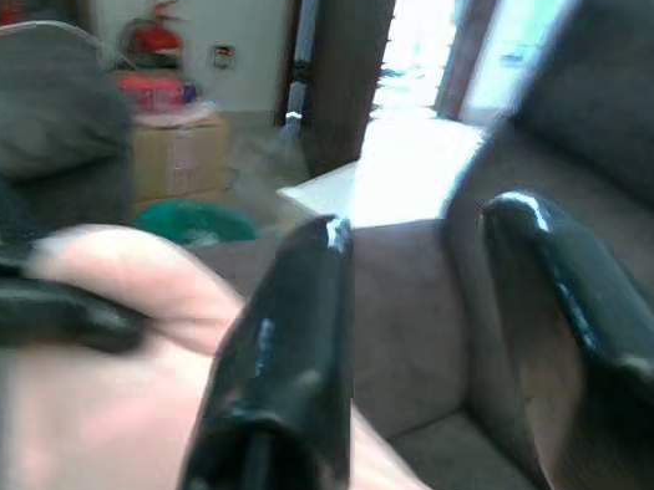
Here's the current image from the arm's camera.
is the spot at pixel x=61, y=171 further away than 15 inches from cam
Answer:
yep
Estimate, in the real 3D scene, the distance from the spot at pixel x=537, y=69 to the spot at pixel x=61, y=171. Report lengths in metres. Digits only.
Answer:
0.761
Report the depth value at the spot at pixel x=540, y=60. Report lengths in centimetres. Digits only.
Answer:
65.9
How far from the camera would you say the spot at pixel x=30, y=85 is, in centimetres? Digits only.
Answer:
89.4
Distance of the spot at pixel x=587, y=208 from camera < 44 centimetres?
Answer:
nope
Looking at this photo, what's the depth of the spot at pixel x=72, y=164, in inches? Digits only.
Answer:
34.3
